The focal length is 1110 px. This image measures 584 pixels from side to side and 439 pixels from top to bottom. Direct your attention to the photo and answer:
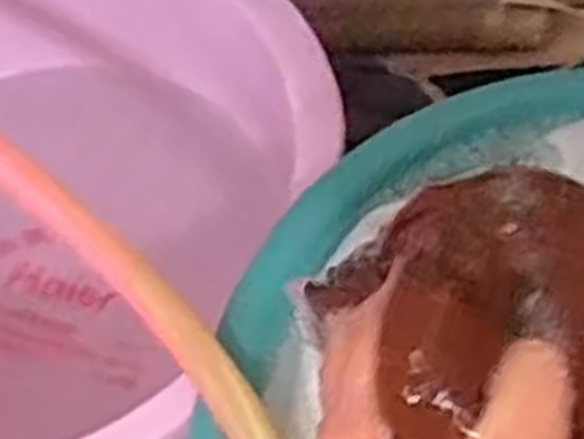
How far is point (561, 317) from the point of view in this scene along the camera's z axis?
11.99 inches

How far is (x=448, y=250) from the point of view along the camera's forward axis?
12.46 inches

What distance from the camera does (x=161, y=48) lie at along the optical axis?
0.778 meters

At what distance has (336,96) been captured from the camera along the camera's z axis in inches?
25.57

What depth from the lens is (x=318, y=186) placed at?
23.95 inches

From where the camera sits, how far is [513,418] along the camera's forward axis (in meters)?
0.295

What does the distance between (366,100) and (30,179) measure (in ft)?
1.130

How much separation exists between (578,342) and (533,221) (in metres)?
0.041

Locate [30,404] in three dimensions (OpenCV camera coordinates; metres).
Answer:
(-0.166, 0.117, 0.723)

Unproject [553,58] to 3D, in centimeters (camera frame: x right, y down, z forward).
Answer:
(20.4, -12.6, 85.4)

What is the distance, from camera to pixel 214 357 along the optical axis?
53.6 centimetres

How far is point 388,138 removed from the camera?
24.32 inches

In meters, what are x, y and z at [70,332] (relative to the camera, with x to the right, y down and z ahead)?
(-0.148, 0.076, 0.759)

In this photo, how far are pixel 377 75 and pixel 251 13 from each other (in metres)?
0.179

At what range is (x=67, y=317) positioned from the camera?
76.6cm
